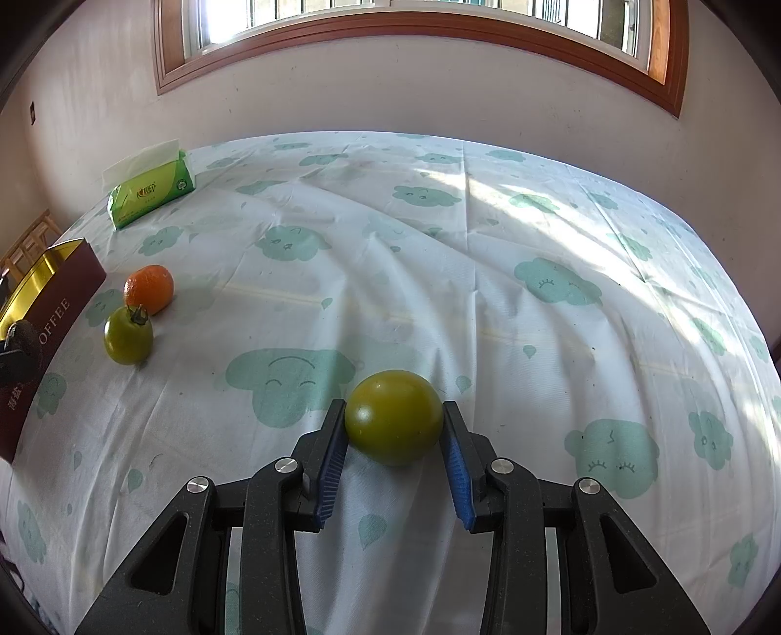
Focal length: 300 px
With the gripper opened to 70 millimeters, will the smooth green tomato fit between the fingers?
A. Yes
B. No
=> A
Camera-to-smooth green tomato range?
A. 96 millimeters
B. 46 millimeters
=> A
